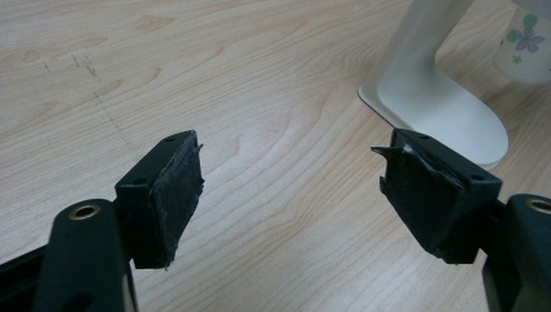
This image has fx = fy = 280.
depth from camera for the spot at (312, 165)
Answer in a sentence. The distance from the camera to the spot at (312, 165) is 21.2 centimetres.
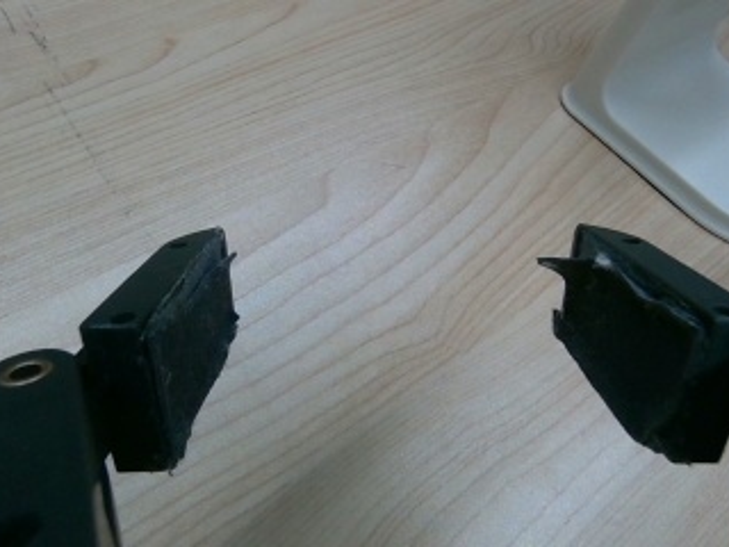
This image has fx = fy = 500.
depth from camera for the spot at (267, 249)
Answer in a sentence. The distance from the camera to the spot at (267, 249) is 17.0 centimetres.
